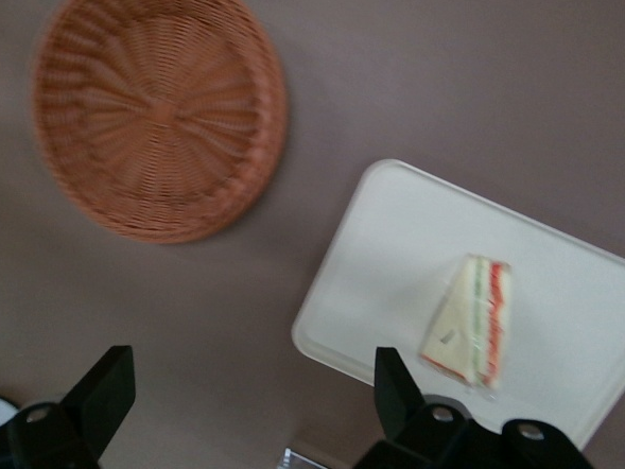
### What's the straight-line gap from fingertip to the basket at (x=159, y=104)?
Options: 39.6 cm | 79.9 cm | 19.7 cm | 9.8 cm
39.6 cm

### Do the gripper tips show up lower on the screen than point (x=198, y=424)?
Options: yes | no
no

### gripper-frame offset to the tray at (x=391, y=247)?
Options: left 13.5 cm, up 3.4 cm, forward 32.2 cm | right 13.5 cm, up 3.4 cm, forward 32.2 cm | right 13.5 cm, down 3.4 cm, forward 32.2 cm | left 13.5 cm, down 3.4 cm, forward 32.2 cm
right 13.5 cm, down 3.4 cm, forward 32.2 cm

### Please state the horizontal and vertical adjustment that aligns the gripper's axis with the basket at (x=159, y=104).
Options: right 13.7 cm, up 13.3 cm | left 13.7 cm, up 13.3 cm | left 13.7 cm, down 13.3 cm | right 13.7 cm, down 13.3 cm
left 13.7 cm, up 13.3 cm

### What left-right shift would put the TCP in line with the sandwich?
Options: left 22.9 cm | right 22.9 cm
right 22.9 cm

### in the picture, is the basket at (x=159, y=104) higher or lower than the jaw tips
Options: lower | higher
higher

